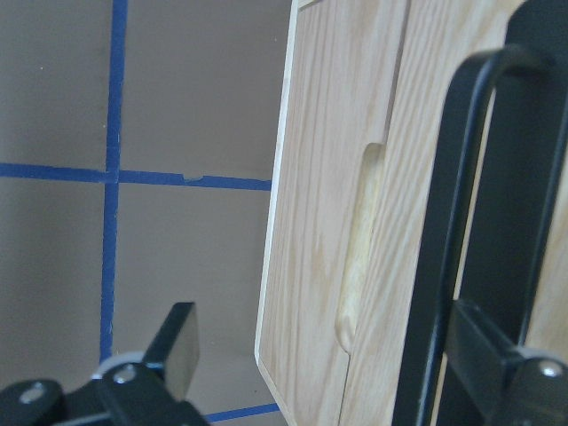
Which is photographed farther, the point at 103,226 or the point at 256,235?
the point at 256,235

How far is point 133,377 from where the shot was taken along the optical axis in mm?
98

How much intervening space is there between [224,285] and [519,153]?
291 mm

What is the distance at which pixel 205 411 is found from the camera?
40.6 centimetres

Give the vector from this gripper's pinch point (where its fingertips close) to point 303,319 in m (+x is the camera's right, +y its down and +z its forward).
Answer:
(-0.003, 0.039, 0.143)

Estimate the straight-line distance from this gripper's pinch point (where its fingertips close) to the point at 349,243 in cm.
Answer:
9.4

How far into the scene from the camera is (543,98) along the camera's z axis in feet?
0.430

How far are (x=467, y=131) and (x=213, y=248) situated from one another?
27.6cm

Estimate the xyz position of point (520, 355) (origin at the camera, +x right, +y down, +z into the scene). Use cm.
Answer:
(6.1, 3.8, 11.0)

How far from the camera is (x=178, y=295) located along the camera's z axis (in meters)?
0.366

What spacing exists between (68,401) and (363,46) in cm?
21.8

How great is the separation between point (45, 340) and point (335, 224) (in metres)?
0.257

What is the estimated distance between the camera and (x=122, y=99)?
311 mm

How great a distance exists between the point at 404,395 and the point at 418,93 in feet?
0.426

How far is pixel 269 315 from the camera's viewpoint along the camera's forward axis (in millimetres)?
369

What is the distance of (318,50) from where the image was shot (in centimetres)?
29.1

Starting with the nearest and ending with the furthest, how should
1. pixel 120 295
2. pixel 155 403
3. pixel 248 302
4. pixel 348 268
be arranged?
1. pixel 155 403
2. pixel 348 268
3. pixel 120 295
4. pixel 248 302

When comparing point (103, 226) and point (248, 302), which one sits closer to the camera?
point (103, 226)

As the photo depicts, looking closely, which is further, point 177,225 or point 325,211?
point 177,225

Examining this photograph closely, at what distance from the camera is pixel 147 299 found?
1.172 ft

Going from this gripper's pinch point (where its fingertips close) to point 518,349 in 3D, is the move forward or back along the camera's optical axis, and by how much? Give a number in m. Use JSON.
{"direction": "back", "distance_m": 0.047}

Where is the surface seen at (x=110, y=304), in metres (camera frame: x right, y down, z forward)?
(-0.151, 0.078, 0.347)

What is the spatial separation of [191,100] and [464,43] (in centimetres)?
22.0

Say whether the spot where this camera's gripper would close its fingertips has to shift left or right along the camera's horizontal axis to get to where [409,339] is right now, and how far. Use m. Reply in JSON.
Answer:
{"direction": "right", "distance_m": 0.031}

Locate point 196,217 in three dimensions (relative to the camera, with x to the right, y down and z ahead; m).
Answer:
(-0.081, 0.005, 0.354)

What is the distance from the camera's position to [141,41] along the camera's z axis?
30.6 cm

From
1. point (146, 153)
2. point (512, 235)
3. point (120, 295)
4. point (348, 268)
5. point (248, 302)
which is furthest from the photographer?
point (248, 302)
